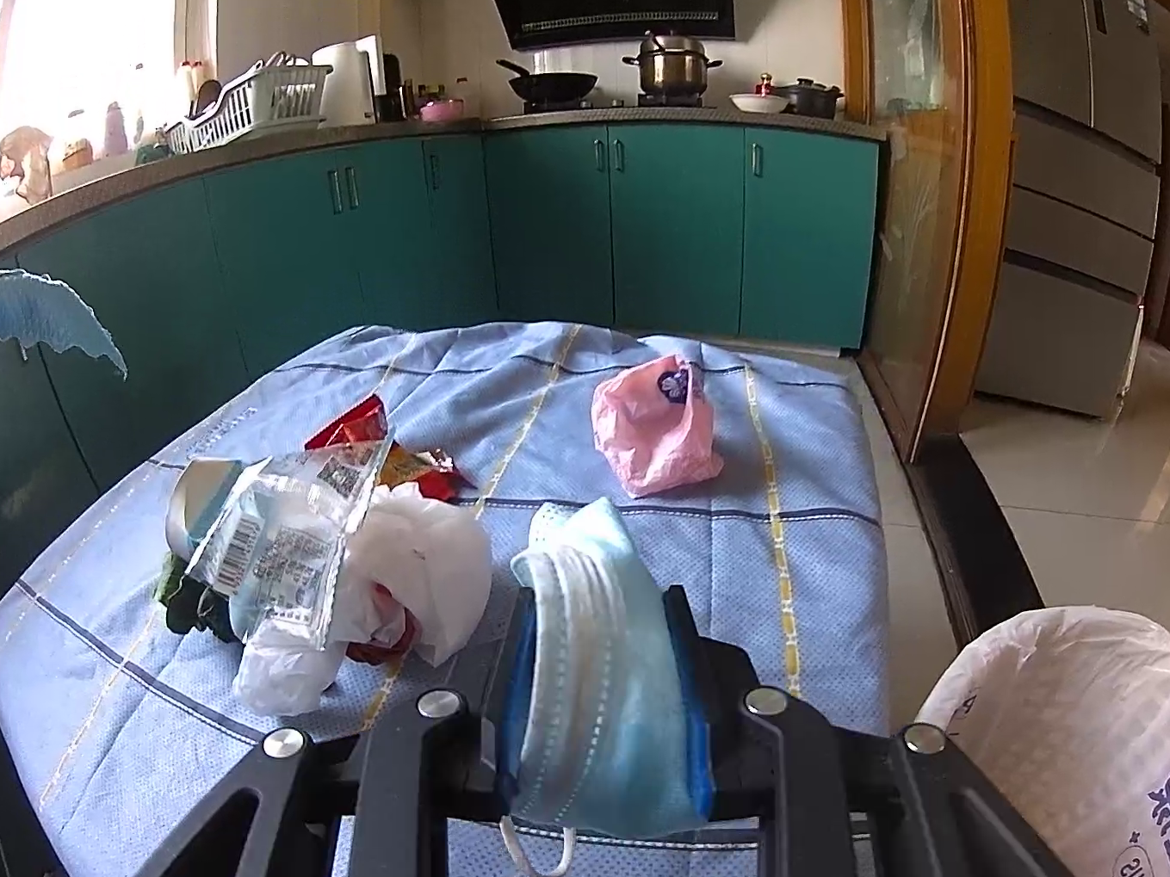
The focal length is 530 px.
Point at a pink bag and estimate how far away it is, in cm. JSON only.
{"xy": [653, 414], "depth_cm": 27.3}
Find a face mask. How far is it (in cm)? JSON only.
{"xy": [604, 737], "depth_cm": 8.2}
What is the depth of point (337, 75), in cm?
86.4
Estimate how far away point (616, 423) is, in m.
0.274
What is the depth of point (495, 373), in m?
0.399
